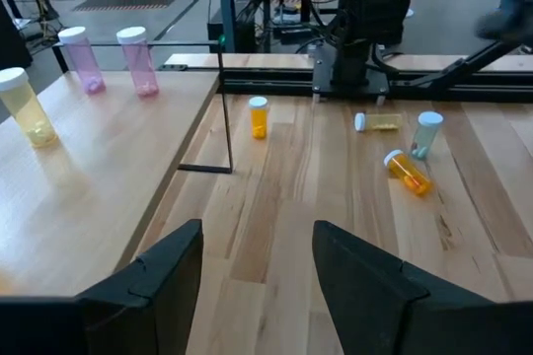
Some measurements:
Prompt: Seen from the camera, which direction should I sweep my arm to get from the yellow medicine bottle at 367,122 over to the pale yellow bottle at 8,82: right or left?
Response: left

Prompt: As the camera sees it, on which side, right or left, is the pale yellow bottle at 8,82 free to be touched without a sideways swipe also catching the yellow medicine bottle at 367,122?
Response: left

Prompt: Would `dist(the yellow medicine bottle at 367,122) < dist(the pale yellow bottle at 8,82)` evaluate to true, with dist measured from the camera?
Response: no

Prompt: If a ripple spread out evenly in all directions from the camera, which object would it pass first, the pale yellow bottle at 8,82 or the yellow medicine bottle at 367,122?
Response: the pale yellow bottle

